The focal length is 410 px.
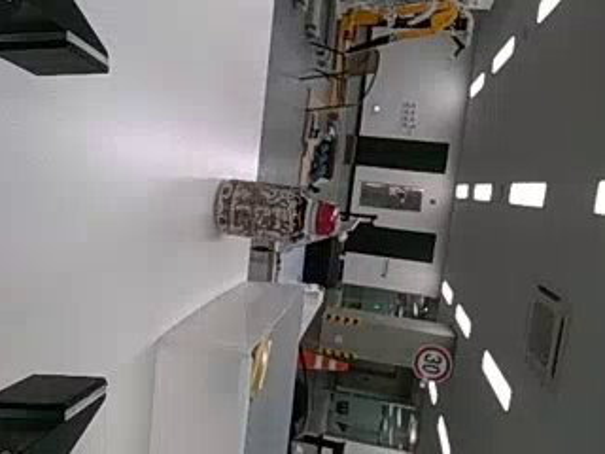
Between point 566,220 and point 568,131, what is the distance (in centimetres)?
99.3

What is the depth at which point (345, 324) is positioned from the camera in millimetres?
8753

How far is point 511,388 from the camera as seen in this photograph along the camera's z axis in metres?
4.816

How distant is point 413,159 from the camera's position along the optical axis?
8831mm

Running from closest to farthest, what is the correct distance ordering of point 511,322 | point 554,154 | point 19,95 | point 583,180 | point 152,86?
point 19,95 → point 152,86 → point 583,180 → point 554,154 → point 511,322

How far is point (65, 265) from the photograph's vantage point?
25.5cm

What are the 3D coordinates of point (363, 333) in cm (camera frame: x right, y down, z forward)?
(130.5, 226.7, 867.5)

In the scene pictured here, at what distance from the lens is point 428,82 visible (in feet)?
28.302

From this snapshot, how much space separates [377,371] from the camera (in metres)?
9.622

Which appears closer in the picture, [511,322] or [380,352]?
[511,322]

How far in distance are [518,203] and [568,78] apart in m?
1.681

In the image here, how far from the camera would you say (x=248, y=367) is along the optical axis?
0.358 meters

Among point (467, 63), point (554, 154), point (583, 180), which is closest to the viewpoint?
point (583, 180)

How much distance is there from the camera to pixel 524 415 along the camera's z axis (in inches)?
169.59

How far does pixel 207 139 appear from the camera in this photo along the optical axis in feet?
1.402

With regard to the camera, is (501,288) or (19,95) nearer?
(19,95)

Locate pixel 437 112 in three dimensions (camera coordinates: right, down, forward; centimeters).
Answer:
(287.8, -244.3, 865.1)

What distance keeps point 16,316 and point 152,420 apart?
200 mm

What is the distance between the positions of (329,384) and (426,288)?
3290mm

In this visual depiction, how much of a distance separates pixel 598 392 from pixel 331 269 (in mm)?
2741

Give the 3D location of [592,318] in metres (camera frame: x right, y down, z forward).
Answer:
(2.331, 0.737, 3.234)

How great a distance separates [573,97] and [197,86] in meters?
4.973

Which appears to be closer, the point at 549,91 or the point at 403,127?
the point at 549,91
